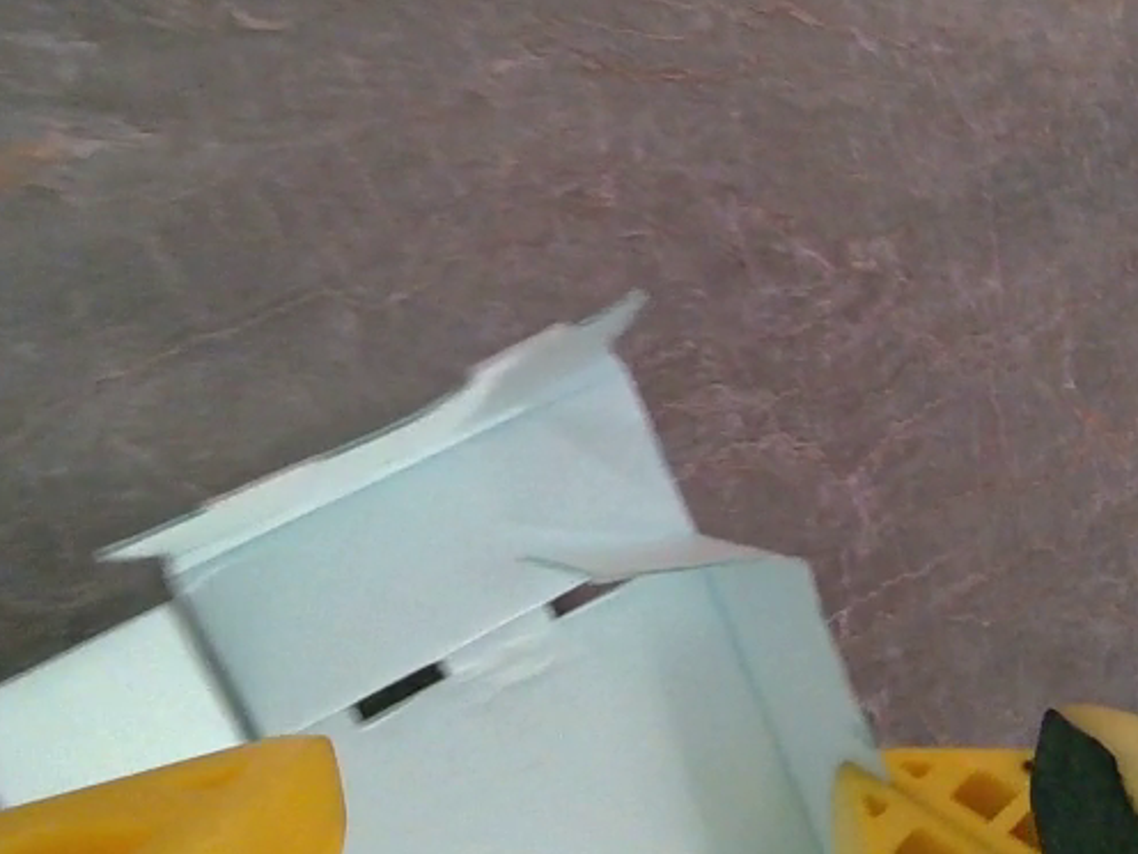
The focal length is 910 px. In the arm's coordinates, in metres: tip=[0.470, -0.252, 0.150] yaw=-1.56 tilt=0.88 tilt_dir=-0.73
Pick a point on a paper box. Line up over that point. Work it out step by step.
Paper box: at (547, 671)
Going straight down, the gripper lands at: (327, 661)
Offset right in the picture ≈ 0.046 m
Offset up in the picture ≈ -0.004 m
Picture right, in the arm's axes = (cos(yaw), sin(yaw)) = (cos(-1.56), sin(-1.56)) = (0.011, -1.000)
Picture up, in the arm's axes = (-sin(yaw), cos(yaw)) = (1.000, 0.011)
Move = offset right * picture right + offset up * picture up = 0.046 * (0.011, -1.000) + (-0.004) * (1.000, 0.011) = (-0.003, -0.046) m
New position = tip + move = (0.470, -0.252) + (-0.003, -0.046) = (0.467, -0.298) m
Length of the move = sqrt((-0.003)^2 + (-0.046)^2) = 0.046 m
Already lined up (within 0.02 m)? 0.046 >= 0.02, so no
